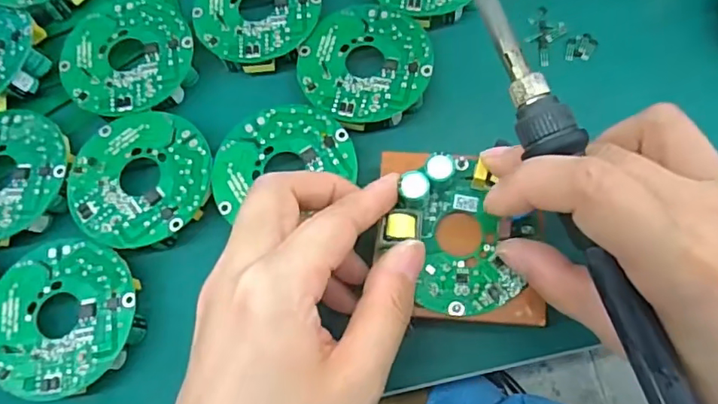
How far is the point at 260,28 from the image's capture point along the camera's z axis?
26.7 cm

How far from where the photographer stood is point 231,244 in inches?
7.61

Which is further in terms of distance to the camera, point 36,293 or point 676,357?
point 36,293

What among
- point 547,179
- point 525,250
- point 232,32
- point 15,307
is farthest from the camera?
point 232,32

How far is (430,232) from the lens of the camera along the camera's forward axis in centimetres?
22.5

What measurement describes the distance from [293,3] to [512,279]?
6.78 inches

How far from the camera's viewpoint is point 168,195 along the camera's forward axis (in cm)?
24.7

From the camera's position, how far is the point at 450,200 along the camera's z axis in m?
0.228

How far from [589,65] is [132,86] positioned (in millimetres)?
227

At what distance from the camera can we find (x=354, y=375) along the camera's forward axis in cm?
17.2

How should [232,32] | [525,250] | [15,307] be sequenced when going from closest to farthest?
[525,250] < [15,307] < [232,32]

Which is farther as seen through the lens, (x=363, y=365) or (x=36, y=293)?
(x=36, y=293)

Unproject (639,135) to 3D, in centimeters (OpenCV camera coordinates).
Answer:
(9.8, -2.4, 18.1)

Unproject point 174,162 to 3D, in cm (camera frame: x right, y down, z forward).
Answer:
(-8.5, -1.9, 25.2)

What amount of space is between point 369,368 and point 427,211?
0.252ft

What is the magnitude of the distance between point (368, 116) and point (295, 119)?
34mm

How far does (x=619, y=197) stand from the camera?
15.1cm

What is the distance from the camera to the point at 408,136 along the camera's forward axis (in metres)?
0.263

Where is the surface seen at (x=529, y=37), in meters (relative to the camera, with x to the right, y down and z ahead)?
(0.088, -0.085, 0.267)

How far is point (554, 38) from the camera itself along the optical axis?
0.871 feet

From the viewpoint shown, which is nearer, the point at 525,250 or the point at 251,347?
the point at 251,347

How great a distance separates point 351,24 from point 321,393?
0.586 ft

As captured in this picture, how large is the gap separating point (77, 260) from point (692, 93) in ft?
0.981
